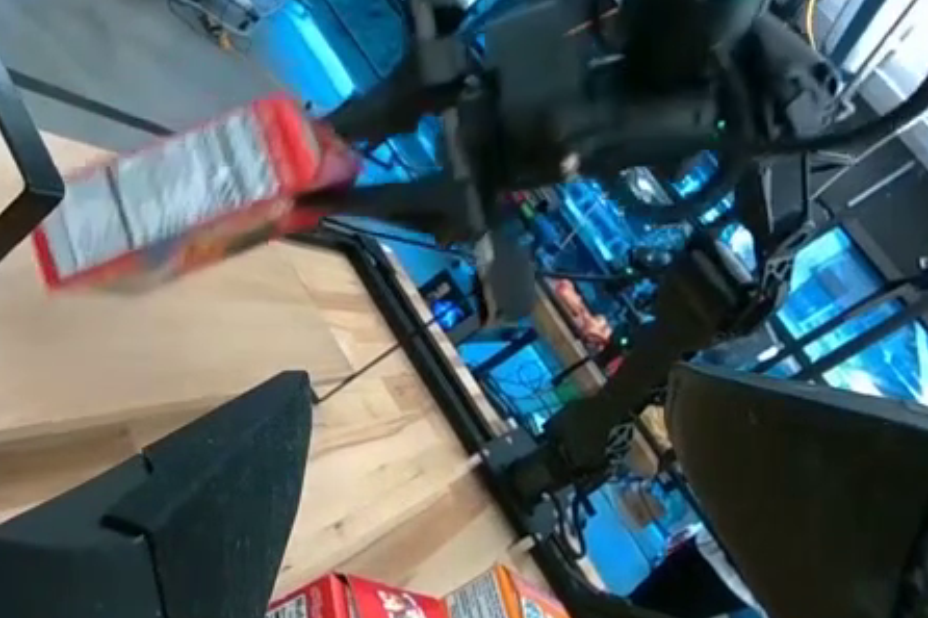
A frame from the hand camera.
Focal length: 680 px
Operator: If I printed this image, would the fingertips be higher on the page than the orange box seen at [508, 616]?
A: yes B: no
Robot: A
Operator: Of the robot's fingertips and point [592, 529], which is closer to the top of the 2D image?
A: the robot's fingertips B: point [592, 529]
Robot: A
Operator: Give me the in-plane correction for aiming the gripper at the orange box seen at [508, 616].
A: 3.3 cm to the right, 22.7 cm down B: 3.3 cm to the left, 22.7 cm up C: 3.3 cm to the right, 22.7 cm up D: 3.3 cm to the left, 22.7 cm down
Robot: A
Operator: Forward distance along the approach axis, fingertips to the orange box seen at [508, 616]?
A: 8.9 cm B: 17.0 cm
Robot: B
